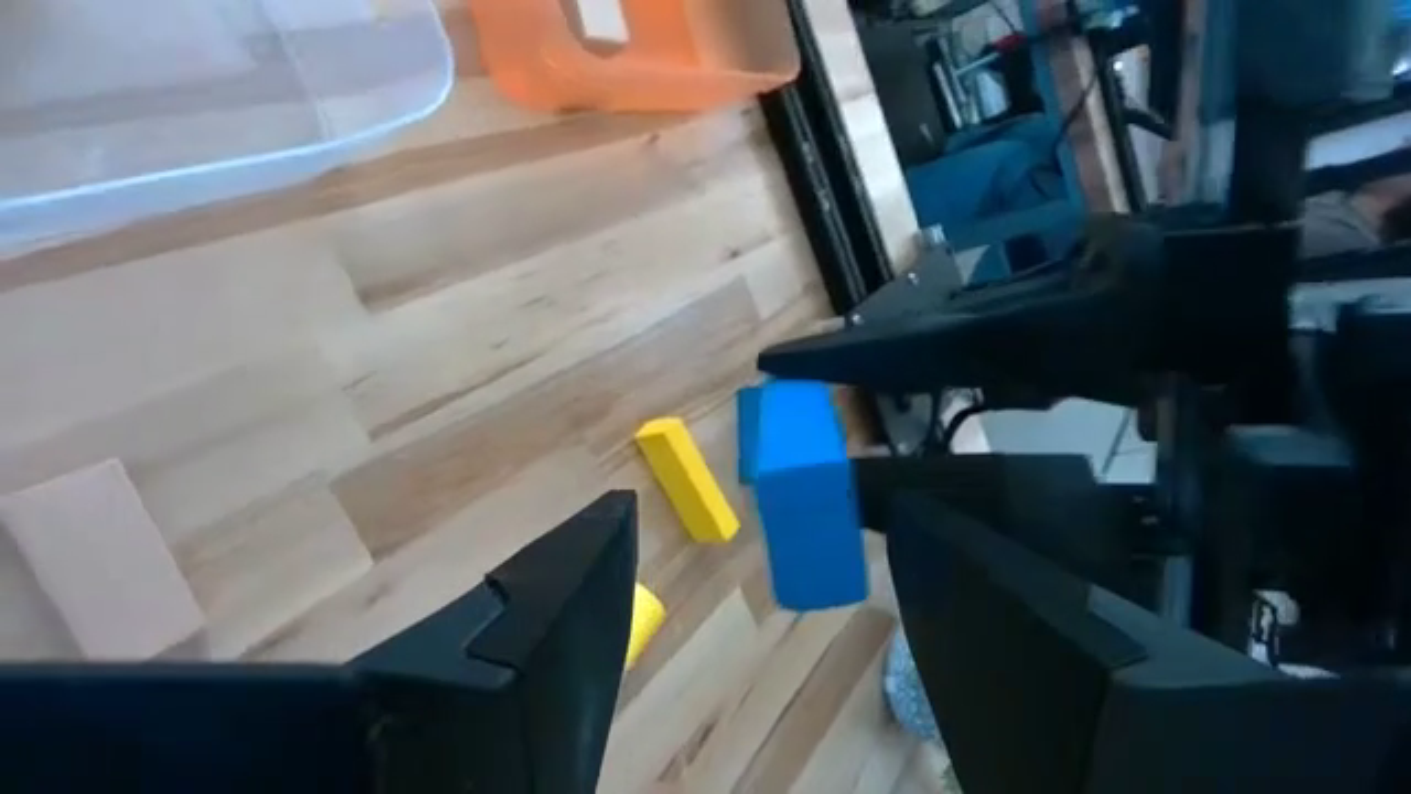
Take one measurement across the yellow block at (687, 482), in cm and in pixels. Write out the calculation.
Real size ≈ 7.9 cm
Edges: (652, 420), (721, 541)
Size in the image = √((721 - 652)² + (541 - 420)²) = 139 px
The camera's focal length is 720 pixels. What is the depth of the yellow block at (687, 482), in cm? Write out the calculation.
Distance from the camera = focal length · real size / size in the image = 720 · 7.9 / 139 = 40.9 cm
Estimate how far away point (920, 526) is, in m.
0.094
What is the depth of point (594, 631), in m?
0.075
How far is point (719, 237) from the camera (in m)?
0.463
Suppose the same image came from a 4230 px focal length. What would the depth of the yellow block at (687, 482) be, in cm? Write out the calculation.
Distance from the camera = focal length · real size / size in the image = 4230 · 7.9 / 139 = 240.4 cm
